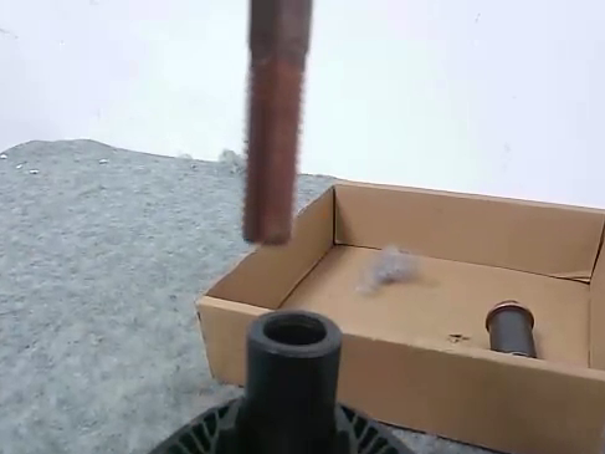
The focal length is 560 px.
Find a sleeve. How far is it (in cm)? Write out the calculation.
Location: (292, 392)
Opposite edges: (242, 402), (335, 409)
Apparent size = √((335 − 242)² + (409 − 402)²) = 93 px
Actual size ≈ 1.9 cm
Depth = focal length × actual size / apparent size = 560 × 1.9 / 93 = 11.4 cm
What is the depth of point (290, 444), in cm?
11.1
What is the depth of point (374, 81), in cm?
42.5
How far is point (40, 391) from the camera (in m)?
0.242
